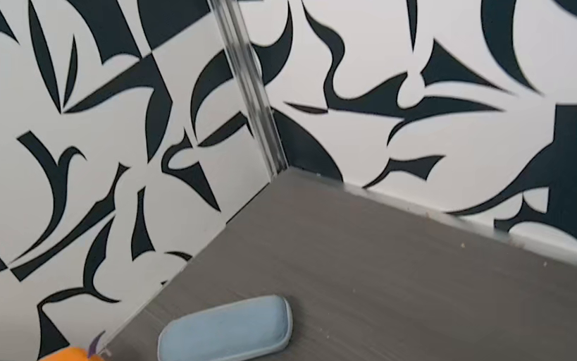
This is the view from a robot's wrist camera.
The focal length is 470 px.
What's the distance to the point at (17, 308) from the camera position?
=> 651 mm.
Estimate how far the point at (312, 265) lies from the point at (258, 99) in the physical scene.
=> 314 mm.
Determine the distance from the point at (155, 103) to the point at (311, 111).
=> 256 mm.
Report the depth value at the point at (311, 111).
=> 805 mm.
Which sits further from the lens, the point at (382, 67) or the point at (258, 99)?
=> The point at (258, 99).
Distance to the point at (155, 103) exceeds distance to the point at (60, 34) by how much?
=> 126 mm.
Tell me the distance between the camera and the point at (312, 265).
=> 700 mm.
